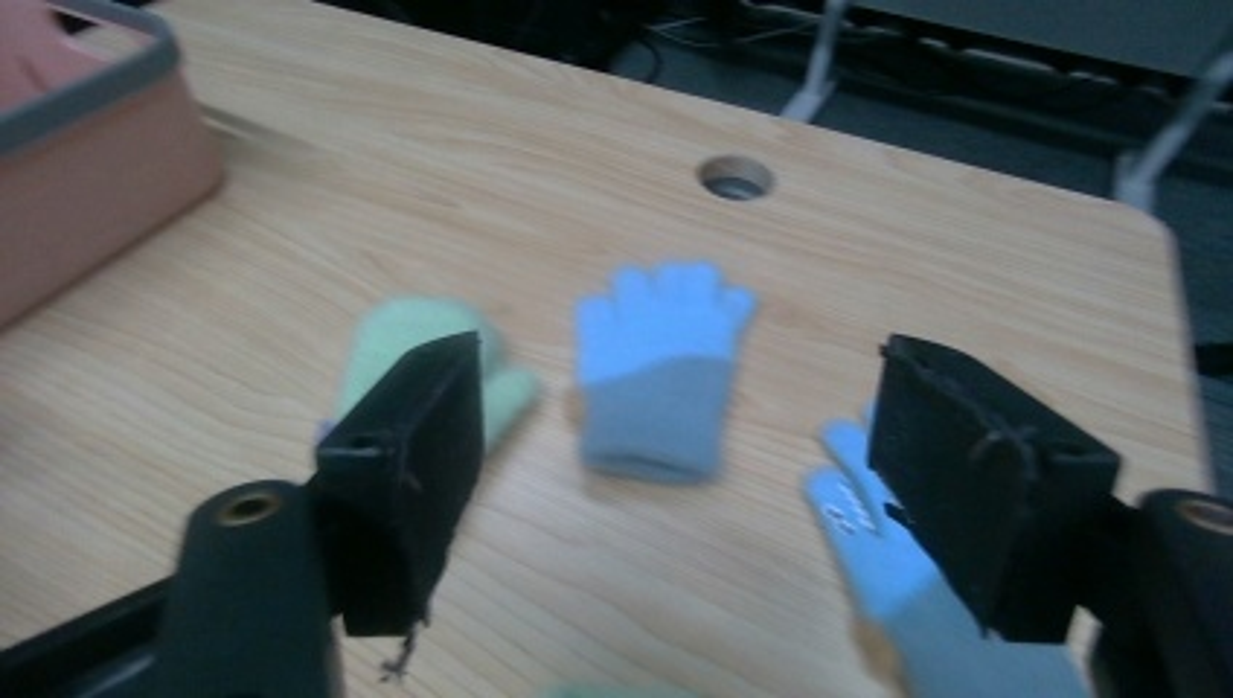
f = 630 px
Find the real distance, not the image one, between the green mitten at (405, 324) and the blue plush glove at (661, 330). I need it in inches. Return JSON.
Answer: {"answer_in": 4.6}
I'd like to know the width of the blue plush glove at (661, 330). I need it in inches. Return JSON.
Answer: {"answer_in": 2.8}
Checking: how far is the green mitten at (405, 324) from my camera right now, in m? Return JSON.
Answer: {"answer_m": 0.283}
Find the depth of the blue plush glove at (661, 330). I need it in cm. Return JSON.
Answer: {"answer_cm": 30.4}
